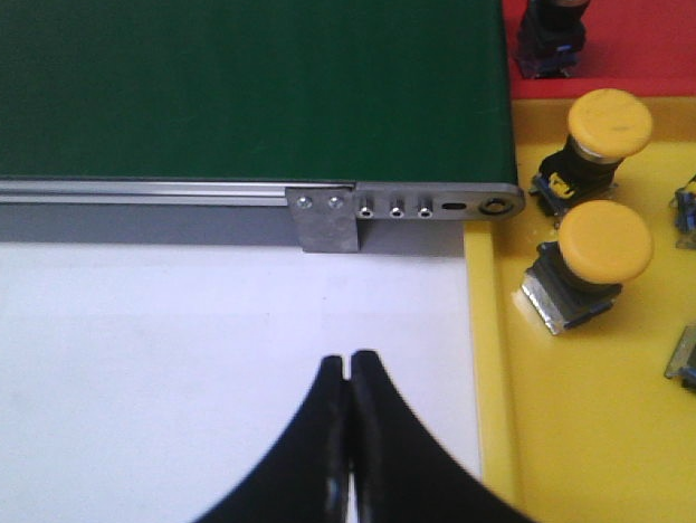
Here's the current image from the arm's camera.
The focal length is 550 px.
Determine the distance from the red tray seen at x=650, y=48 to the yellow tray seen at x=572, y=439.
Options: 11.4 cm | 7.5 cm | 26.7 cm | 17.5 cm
26.7 cm
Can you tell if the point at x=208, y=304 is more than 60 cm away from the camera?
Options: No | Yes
No
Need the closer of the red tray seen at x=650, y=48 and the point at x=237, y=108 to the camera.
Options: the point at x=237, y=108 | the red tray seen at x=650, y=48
the point at x=237, y=108
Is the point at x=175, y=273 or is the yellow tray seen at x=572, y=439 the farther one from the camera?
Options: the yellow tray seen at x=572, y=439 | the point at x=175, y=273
the point at x=175, y=273
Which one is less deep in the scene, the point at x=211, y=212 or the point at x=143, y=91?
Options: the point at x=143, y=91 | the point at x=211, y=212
the point at x=143, y=91
